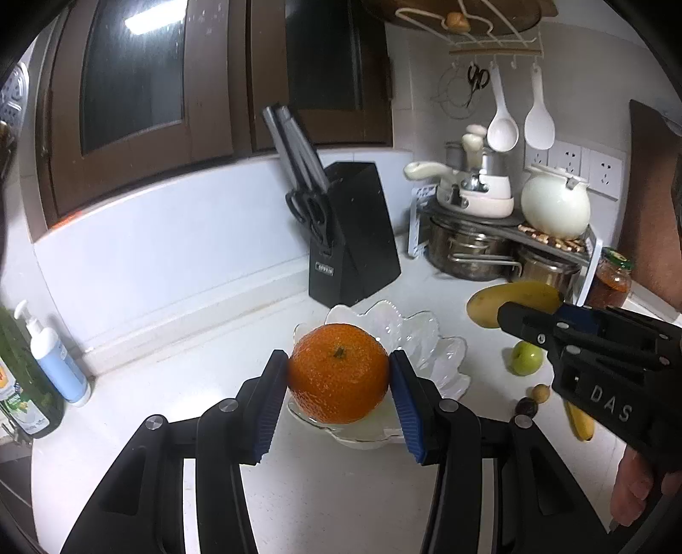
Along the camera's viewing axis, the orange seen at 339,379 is 99 millimeters out.
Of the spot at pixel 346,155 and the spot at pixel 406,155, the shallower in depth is the spot at pixel 346,155.
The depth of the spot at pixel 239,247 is 403 millimeters.
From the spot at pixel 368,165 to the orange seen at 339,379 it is 338 millimeters.
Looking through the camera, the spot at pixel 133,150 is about 260 millimeters away.
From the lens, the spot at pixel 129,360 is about 326 millimeters away.
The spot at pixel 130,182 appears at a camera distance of 281 millimeters.
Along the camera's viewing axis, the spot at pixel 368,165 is 354 millimeters out.
